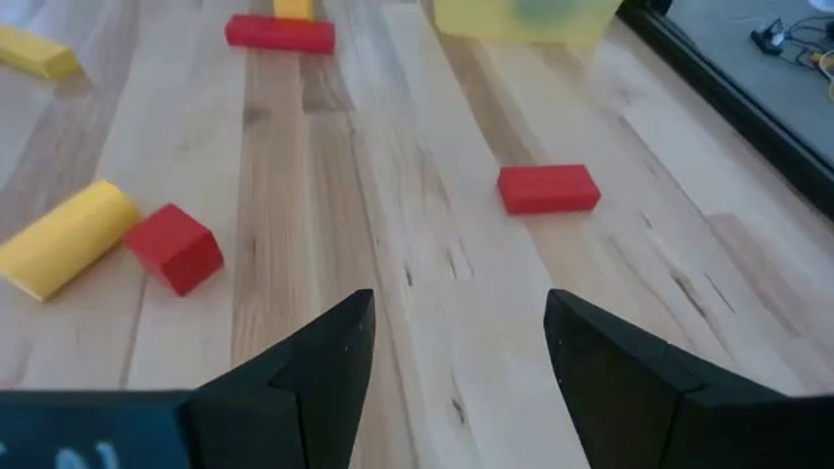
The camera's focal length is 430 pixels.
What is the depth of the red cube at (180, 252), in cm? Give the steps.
Physical span ~ 4.1 cm
Edges: (150, 216), (204, 281)
Span in pixels = sqrt((204 - 150)**2 + (281 - 216)**2) = 85 px
Depth = focal length * physical span / span in pixels = 430 * 4.1 / 85 = 20.7 cm
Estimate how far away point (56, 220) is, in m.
0.210
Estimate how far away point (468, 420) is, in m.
0.196
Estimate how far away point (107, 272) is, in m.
0.224
